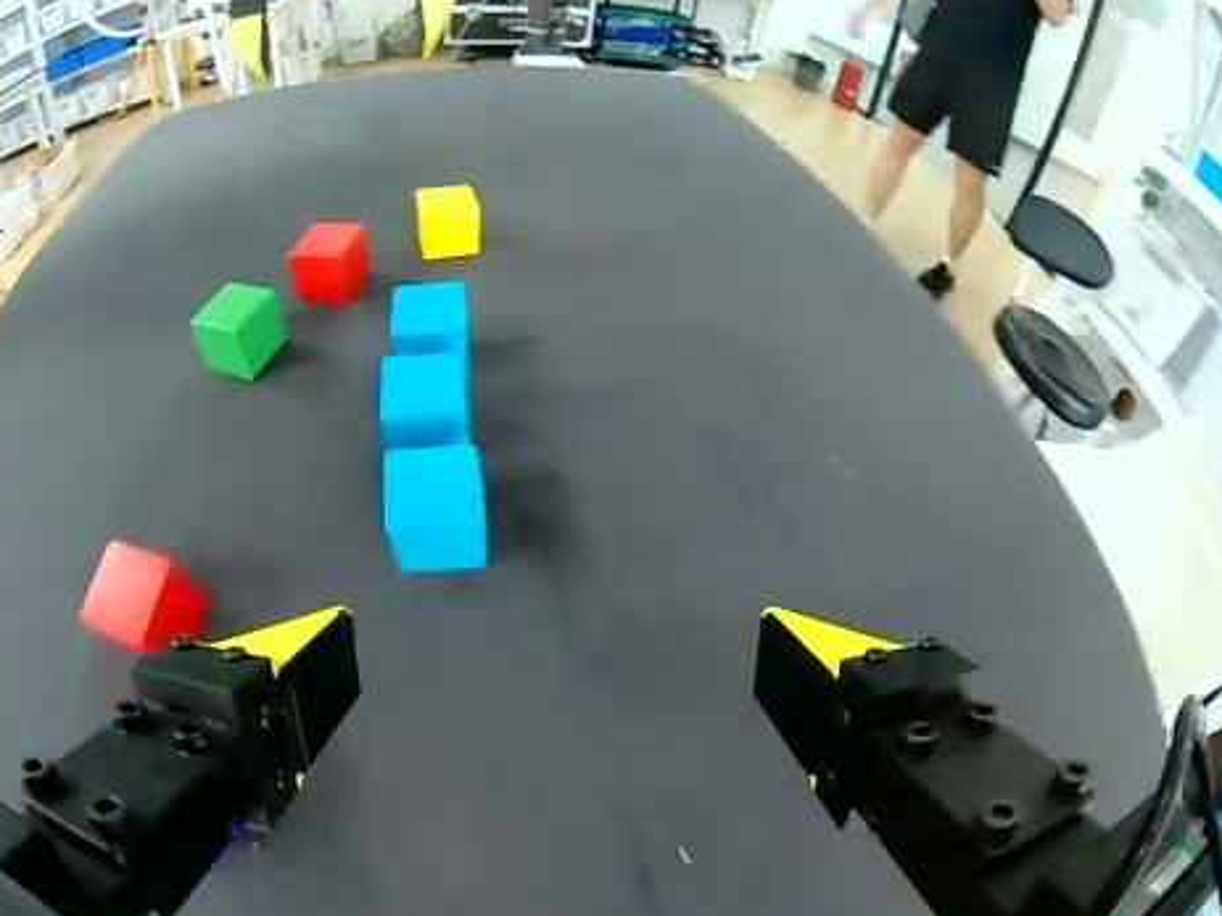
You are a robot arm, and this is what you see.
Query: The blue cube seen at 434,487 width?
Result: 1.2 inches
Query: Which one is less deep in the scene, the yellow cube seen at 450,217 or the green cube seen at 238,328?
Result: Closer: the green cube
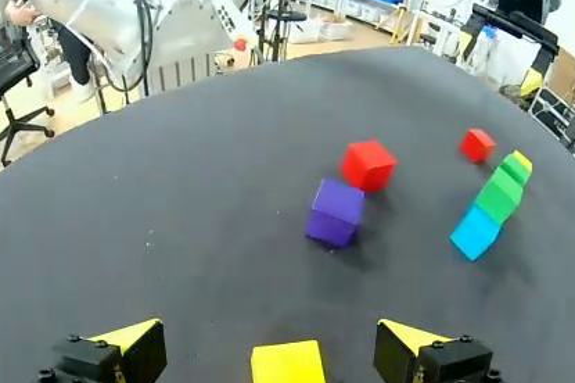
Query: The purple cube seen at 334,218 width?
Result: 1.2 inches
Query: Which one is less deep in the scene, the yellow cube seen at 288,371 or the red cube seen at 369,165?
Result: Closer: the yellow cube
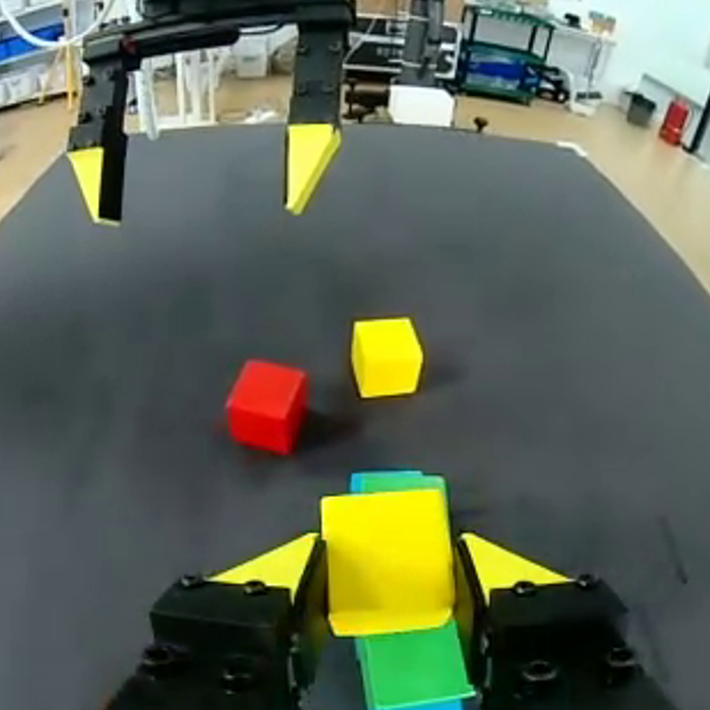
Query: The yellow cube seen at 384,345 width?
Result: 1.4 inches
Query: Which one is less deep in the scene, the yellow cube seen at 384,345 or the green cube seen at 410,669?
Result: Closer: the green cube
